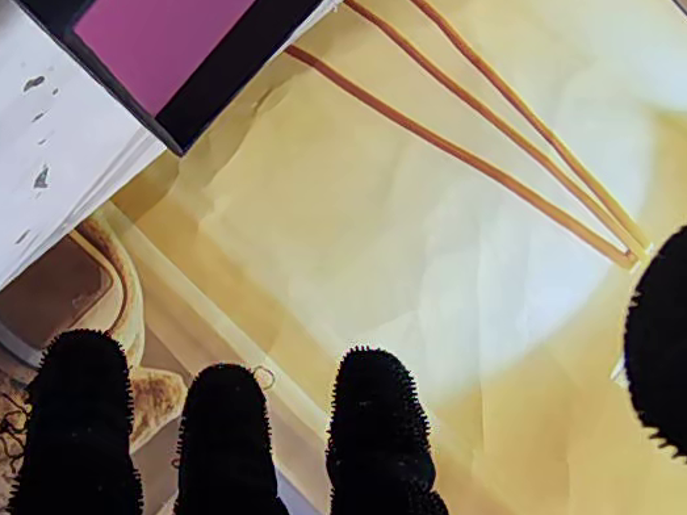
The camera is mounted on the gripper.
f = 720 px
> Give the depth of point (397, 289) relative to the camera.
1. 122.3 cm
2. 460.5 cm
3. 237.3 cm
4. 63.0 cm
4
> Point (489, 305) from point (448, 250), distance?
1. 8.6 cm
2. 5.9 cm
2
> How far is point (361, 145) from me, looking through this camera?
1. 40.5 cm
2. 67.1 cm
2
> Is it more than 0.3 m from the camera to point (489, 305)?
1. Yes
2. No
1
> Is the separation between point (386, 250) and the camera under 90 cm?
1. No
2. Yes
2
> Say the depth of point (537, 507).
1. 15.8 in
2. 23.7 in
2
